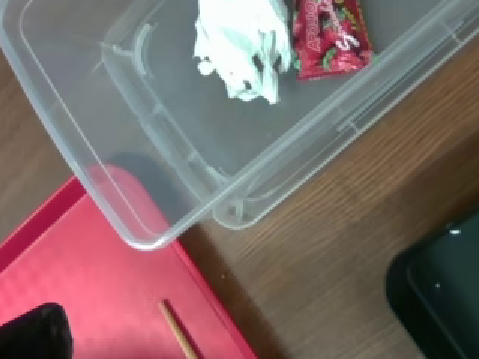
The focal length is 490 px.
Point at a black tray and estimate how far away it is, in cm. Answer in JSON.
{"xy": [455, 286], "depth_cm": 30.5}
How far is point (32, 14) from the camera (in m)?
0.294
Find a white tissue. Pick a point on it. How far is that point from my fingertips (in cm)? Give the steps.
Where the fingertips would meet: pixel (302, 329), depth ≈ 9.5 cm
White tissue: pixel (242, 9), depth ≈ 31.7 cm
Forward = object depth - fingertip depth = 31.7 - 9.5 = 22.2 cm
Right of the fingertips ≈ -3.9 cm
Down from the fingertips ≈ -12.6 cm
Total distance = √(forward² + right² + down²) = √(22.2² + (-3.9)² + (-12.6)²) = 25.8 cm
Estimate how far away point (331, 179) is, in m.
0.332
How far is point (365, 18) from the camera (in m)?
0.323
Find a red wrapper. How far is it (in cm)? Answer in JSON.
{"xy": [329, 30], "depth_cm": 31.1}
